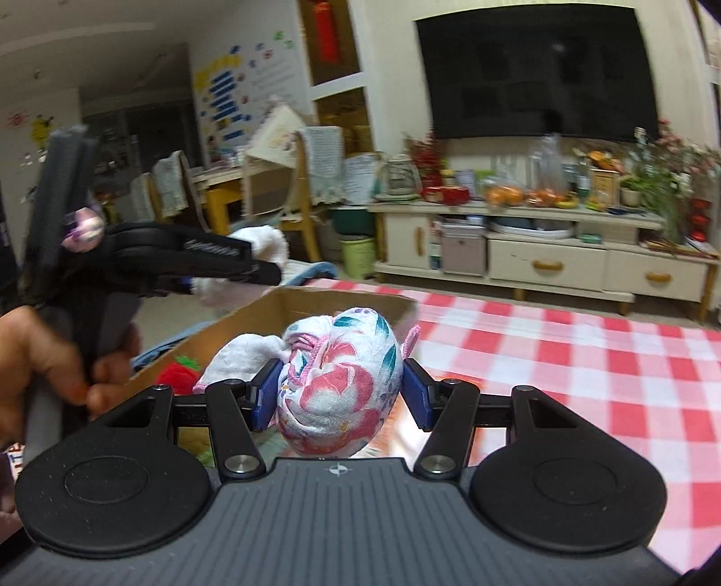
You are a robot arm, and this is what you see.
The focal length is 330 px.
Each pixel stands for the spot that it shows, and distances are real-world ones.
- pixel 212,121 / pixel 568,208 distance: 278 cm
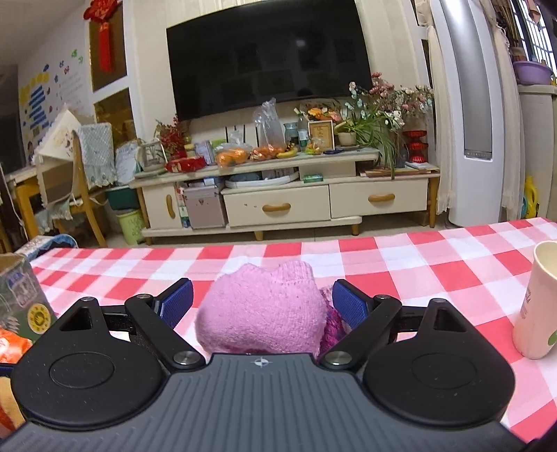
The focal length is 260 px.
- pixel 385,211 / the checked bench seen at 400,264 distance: 104 cm
